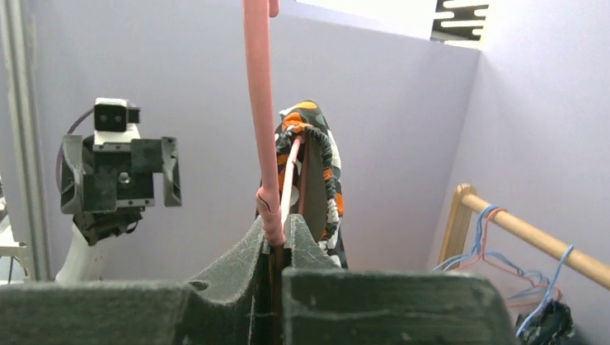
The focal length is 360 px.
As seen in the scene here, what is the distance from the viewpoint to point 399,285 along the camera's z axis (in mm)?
34

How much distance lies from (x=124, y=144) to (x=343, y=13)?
59.8 cm

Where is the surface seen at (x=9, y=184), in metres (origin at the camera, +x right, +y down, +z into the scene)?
(-0.579, 0.024, 0.682)

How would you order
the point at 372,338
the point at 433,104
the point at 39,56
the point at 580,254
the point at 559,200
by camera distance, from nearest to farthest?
the point at 372,338
the point at 580,254
the point at 39,56
the point at 559,200
the point at 433,104

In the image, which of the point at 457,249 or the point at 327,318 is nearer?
the point at 327,318

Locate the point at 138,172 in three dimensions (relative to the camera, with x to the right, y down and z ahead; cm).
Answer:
(-22.6, 0.0, 47.8)

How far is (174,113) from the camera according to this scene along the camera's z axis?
2.488 ft

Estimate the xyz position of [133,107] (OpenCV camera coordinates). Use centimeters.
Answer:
(-24.1, -9.1, 49.7)

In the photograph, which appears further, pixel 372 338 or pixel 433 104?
pixel 433 104

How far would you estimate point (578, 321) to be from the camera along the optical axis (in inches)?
27.08

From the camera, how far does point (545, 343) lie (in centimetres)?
61.2

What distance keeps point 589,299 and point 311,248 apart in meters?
0.814

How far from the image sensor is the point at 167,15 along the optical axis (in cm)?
69.5

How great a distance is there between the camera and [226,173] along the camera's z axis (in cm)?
83.8

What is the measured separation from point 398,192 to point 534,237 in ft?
1.494

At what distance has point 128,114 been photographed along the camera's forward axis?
19.38 inches

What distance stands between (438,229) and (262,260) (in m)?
1.089

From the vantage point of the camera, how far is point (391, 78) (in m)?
0.895

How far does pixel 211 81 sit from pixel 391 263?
0.732 m

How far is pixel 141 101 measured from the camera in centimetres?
73.1

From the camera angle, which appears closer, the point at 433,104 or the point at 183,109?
the point at 183,109

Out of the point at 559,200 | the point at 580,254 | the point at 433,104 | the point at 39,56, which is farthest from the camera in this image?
the point at 433,104

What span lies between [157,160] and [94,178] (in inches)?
3.12
